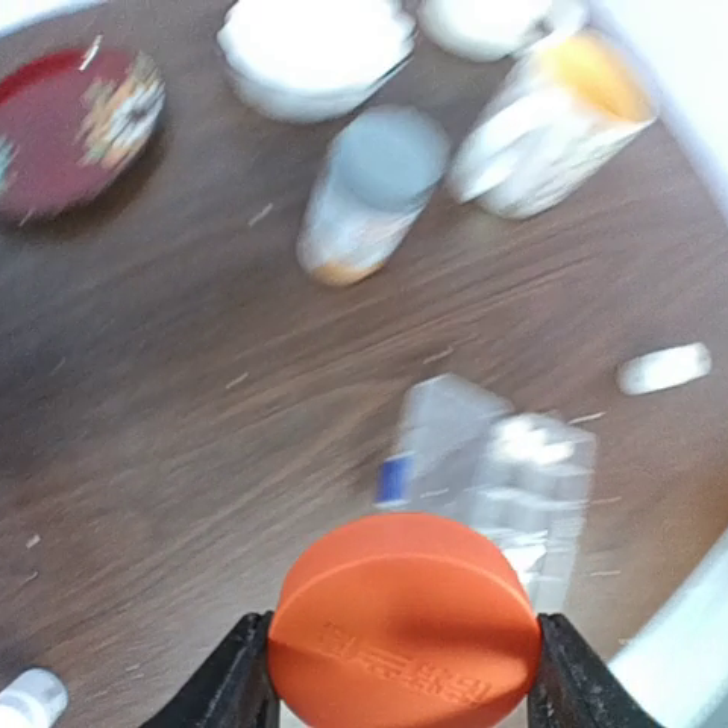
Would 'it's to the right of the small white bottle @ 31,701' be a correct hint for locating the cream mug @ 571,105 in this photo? yes
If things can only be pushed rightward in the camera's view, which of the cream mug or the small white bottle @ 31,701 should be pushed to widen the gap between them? the cream mug
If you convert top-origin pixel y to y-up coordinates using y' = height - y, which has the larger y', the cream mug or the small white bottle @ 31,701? the cream mug
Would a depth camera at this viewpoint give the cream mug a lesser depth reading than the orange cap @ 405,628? no
